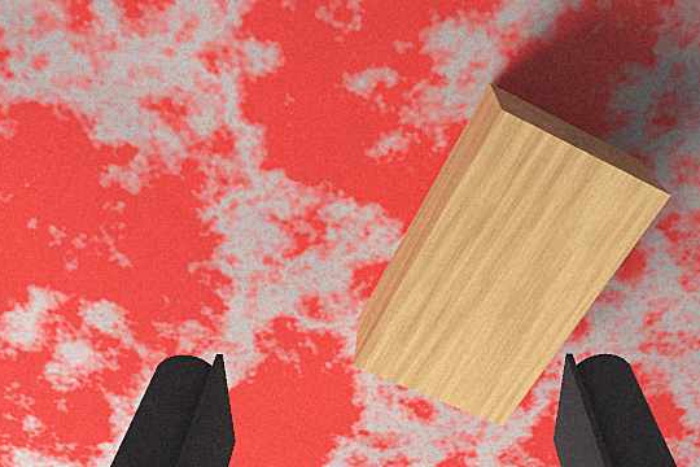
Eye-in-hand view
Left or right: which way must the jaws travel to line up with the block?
right
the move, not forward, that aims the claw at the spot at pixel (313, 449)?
left 3.3 centimeters; down 10.7 centimeters
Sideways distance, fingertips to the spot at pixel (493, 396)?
right 3.1 centimeters
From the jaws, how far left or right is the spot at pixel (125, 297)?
left 9.3 centimeters
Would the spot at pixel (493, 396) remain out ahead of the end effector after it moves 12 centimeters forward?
no
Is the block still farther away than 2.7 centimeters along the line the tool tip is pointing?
yes
